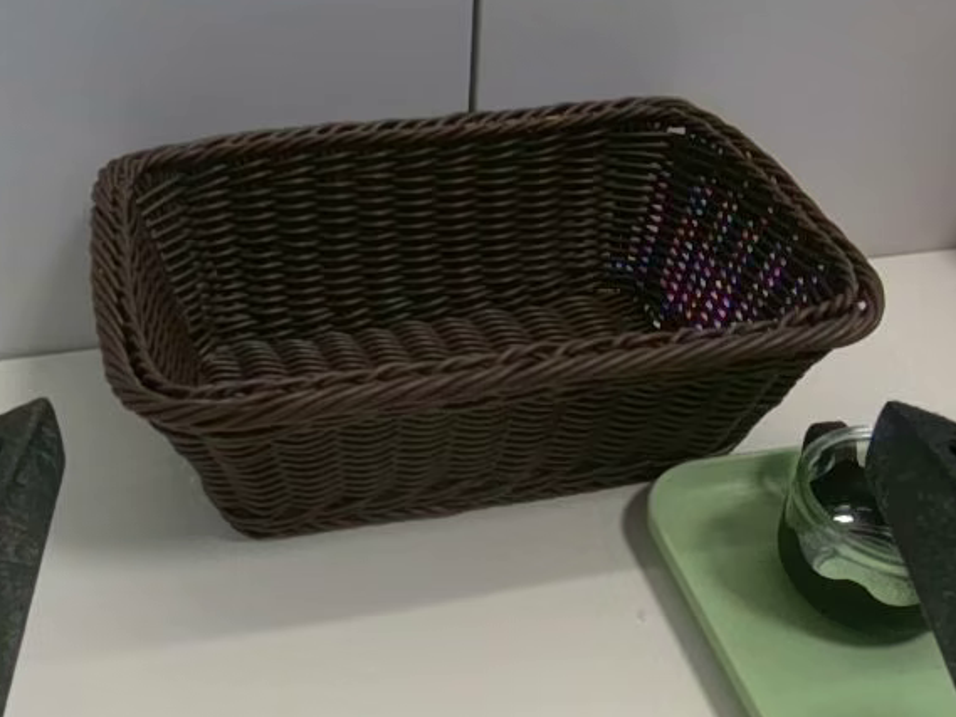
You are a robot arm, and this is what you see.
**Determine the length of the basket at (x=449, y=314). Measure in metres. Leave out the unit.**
0.293

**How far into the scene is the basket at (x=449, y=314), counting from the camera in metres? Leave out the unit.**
0.560

